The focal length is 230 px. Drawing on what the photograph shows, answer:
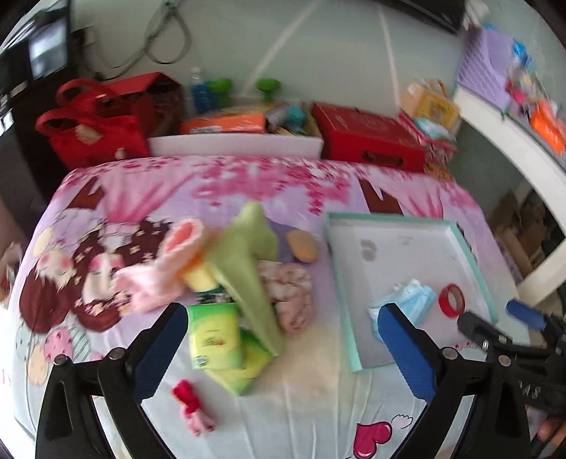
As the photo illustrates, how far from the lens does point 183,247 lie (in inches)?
7.40

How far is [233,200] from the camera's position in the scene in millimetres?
378

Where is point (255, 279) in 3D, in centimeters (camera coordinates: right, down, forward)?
(-2.7, 4.9, 22.2)

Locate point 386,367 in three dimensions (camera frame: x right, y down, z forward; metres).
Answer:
(0.128, 0.167, 0.223)

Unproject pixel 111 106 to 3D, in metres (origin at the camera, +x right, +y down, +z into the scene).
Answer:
(-0.377, -0.281, 0.348)

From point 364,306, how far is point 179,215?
1.005 feet

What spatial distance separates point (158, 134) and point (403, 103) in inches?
32.04

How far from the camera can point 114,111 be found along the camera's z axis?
1.155 ft

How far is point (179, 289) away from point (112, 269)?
0.12m

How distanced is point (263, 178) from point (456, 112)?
793 millimetres

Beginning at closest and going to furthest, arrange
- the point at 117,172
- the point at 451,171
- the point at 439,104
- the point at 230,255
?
the point at 230,255
the point at 117,172
the point at 439,104
the point at 451,171

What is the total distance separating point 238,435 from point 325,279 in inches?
8.83

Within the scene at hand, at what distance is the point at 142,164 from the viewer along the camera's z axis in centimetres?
42.1

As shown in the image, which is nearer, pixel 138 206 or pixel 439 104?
pixel 138 206

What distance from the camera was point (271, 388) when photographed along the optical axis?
0.20 metres

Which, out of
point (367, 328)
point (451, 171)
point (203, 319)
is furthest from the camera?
point (451, 171)

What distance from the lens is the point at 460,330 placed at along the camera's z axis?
12.5 cm

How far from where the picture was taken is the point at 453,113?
60.4 centimetres

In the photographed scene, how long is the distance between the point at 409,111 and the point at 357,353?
2.631 feet

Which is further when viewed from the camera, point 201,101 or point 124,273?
point 201,101

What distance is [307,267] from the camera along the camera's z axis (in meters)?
0.31

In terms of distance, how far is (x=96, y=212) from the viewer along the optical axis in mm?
311

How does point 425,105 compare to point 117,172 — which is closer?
point 117,172
